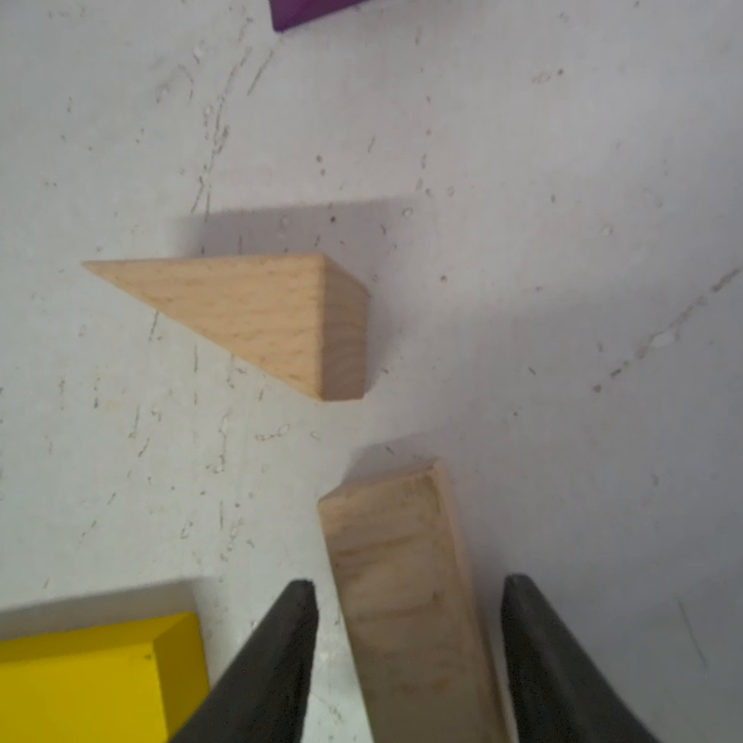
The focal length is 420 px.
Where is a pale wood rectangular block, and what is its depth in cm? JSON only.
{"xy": [397, 548], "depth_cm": 8.6}
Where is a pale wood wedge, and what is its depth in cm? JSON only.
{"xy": [267, 314], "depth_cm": 9.0}
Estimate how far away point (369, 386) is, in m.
0.11
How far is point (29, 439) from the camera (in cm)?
13.0
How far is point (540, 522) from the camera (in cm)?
10.1
